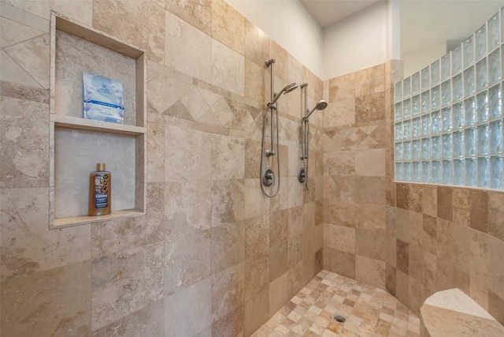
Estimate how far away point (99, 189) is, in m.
0.781
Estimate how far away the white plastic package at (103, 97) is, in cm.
79.3
